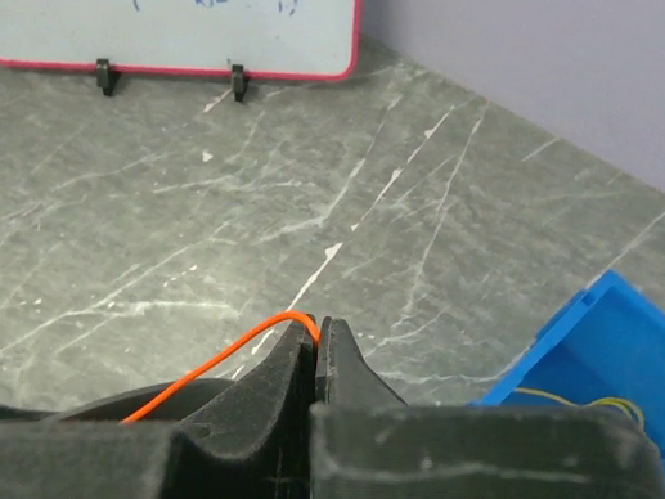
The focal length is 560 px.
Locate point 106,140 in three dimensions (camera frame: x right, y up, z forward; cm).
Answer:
(-24.8, 11.9, 61.8)

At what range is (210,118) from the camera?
0.641 m

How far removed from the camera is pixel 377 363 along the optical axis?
1.666 feet

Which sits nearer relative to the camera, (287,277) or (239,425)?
(239,425)

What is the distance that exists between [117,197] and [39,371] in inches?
7.42

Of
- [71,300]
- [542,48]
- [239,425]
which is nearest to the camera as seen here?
[239,425]

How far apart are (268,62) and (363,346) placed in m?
0.340

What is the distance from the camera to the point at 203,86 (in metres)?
0.664

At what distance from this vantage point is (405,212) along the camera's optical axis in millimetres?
590

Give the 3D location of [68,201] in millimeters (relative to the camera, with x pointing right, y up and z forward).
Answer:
(-271, 49, 578)

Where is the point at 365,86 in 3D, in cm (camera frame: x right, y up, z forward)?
(4.1, 19.6, 67.8)

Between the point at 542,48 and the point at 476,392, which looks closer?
the point at 476,392

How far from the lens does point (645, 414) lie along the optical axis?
1.586 ft

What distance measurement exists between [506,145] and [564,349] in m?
0.247

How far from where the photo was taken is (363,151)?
0.629 meters

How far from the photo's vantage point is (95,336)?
20.00 inches

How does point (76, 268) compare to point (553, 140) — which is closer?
point (76, 268)

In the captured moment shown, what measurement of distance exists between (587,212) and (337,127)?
11.50 inches

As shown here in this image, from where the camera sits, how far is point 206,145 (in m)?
0.621

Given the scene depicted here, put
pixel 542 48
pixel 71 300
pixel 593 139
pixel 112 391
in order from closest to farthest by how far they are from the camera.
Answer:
pixel 112 391 → pixel 71 300 → pixel 542 48 → pixel 593 139

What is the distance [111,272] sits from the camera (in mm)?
540

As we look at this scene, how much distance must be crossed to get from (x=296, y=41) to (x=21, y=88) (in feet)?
1.061

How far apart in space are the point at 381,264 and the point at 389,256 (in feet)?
0.040
